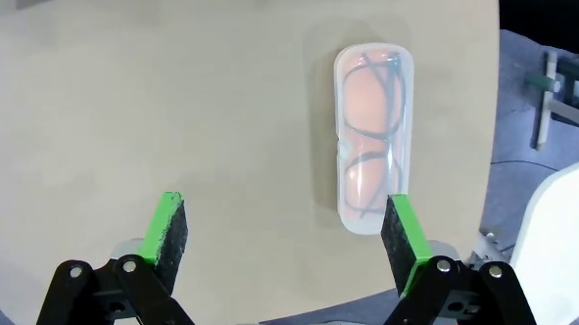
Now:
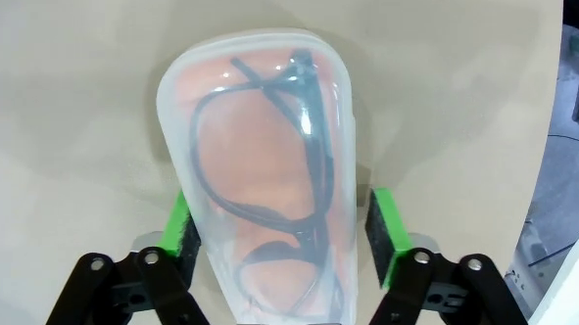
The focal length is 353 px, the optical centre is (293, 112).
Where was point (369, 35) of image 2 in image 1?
[413, 50]
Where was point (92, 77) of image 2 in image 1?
[285, 60]
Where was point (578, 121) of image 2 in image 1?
[536, 148]
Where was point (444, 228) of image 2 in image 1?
[445, 159]
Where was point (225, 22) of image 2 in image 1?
[356, 39]
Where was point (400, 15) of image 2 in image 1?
[425, 41]
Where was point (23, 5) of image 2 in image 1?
[249, 14]
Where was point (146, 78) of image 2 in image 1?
[315, 63]
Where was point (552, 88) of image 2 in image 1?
[496, 79]
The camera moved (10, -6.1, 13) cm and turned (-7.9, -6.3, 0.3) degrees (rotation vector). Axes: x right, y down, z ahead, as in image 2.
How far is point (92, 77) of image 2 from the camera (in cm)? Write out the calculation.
In image 1: (285, 60)
Lens distortion: too large to triangulate
Estimated depth ≈ 12.1 cm
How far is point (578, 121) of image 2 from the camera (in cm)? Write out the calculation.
In image 1: (536, 148)
Lens distortion: too large to triangulate
Estimated depth ≈ 116.8 cm
